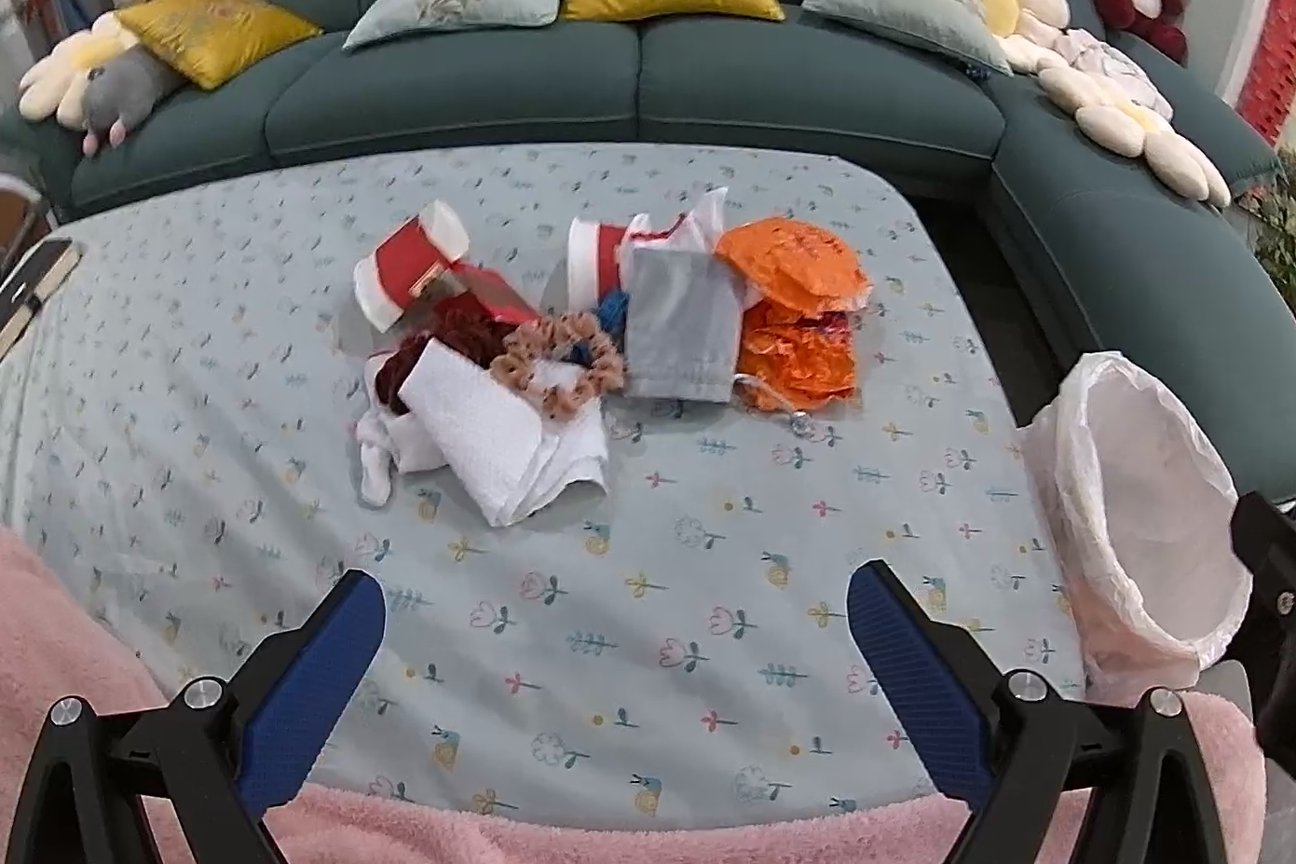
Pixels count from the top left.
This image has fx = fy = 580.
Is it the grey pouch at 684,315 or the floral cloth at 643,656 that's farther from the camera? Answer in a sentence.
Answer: My answer is the grey pouch.
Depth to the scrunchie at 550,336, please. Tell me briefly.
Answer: 343 mm, roughly.
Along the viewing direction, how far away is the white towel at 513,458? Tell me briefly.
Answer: 301 mm from the camera.
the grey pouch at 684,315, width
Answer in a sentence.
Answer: My estimate is 70 mm.
